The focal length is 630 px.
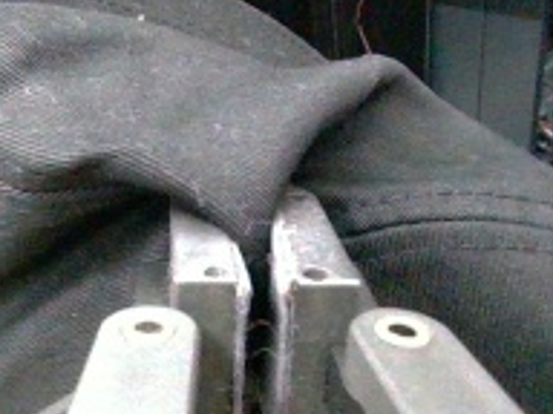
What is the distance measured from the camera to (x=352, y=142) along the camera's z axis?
128 millimetres

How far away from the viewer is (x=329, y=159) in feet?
0.41

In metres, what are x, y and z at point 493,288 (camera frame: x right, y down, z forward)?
(0.035, 0.013, 0.111)

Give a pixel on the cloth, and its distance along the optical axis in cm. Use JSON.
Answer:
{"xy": [254, 254], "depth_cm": 9.4}

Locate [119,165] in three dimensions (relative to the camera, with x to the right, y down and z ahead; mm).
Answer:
(-24, -6, 94)

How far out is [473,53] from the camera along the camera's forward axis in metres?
1.41

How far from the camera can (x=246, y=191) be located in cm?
9.5

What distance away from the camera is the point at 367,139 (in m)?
0.13

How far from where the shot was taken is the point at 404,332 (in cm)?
7.8

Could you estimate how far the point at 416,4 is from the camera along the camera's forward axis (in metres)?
1.42

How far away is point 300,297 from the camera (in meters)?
0.08
